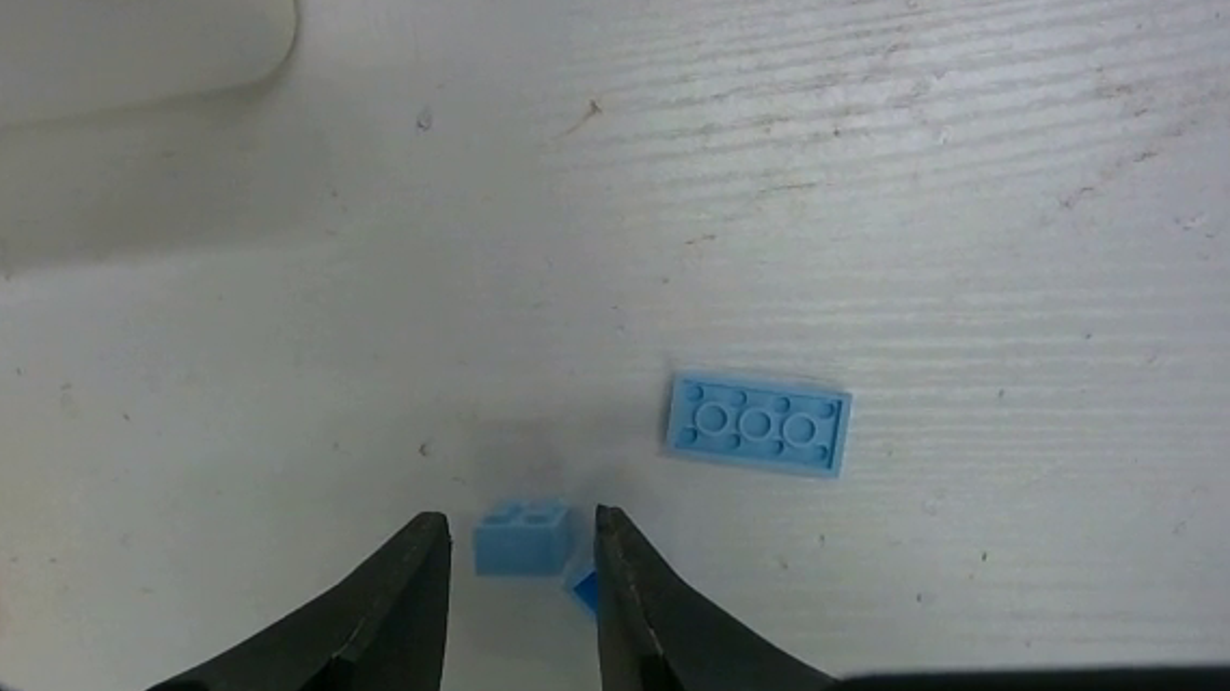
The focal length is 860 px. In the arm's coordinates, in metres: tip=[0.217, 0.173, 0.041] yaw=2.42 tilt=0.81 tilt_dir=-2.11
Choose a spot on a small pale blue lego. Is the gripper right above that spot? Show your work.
Small pale blue lego: at (529, 543)
Going straight down, the gripper lands at: (536, 513)
Offset right in the image ≈ 0.000 m
Offset up in the image ≈ -0.006 m
Image right, in the arm's axes = (cos(yaw), sin(yaw)) = (cos(2.42), sin(2.42)) = (-0.751, 0.661)
Image up, in the arm's axes = (-sin(yaw), cos(yaw)) = (-0.661, -0.751)
Move = offset right × image right + offset up × image up = 0.000 × (-0.751, 0.661) + (-0.006) × (-0.661, -0.751) = (0.004, 0.005) m
New position = tip + move = (0.217, 0.173) + (0.004, 0.005) = (0.221, 0.178) m
Length of the move = √(0.004² + 0.005²) = 0.006 m
Lined up (within 0.02 m)? 0.006 < 0.02, so yes
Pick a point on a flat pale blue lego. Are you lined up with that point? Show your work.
Flat pale blue lego: at (760, 424)
Going straight down, the gripper lands at: (536, 513)
Offset right in the image ≈ 0.041 m
Offset up in the image ≈ 0.016 m
Image right, in the arm's axes = (cos(yaw), sin(yaw)) = (cos(2.42), sin(2.42)) = (-0.751, 0.661)
Image up, in the arm's axes = (-sin(yaw), cos(yaw)) = (-0.661, -0.751)
Move = offset right × image right + offset up × image up = 0.041 × (-0.751, 0.661) + 0.016 × (-0.661, -0.751) = (-0.041, 0.015) m
New position = tip + move = (0.217, 0.173) + (-0.041, 0.015) = (0.176, 0.188) m
Length of the move = √((-0.041)² + 0.015²) = 0.044 m
Lined up (within 0.02 m)? 0.044 ≥ 0.02, so no
